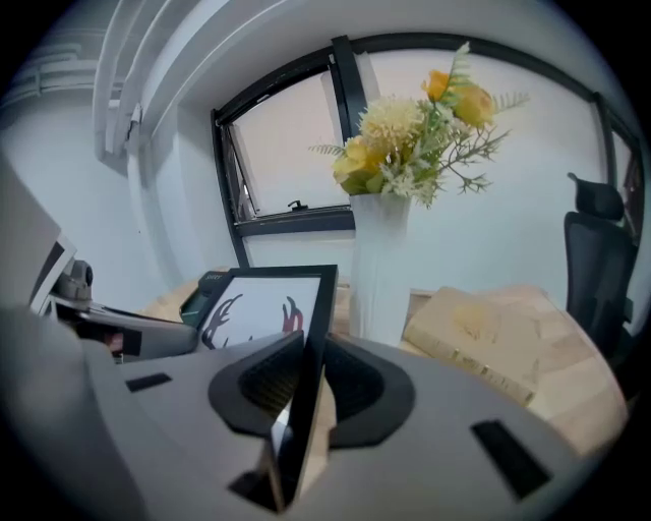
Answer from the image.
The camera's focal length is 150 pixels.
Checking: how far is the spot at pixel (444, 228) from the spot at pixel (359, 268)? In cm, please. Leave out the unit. 64.9
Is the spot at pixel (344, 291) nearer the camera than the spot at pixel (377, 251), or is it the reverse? spot at pixel (377, 251)
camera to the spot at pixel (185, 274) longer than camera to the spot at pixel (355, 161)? Yes.
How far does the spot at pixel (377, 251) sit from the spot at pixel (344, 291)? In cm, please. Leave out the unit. 25.8
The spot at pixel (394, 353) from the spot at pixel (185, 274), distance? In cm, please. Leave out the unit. 156.9
